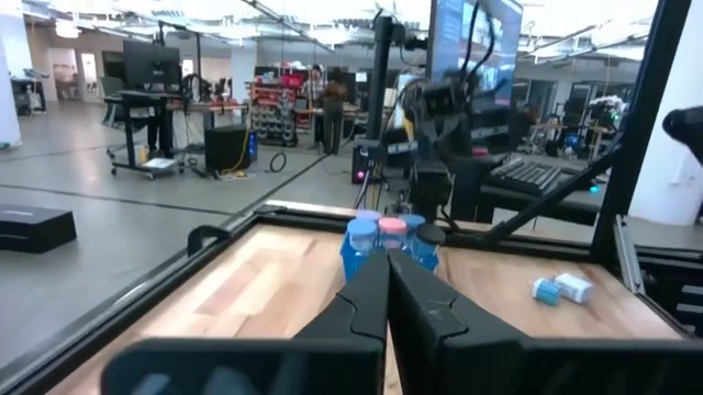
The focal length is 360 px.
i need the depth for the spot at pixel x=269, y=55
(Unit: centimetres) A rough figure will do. 517
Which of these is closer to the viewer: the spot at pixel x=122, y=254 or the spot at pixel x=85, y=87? spot at pixel x=122, y=254
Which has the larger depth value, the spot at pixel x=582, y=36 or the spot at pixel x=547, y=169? spot at pixel x=582, y=36
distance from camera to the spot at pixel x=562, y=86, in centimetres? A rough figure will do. 460
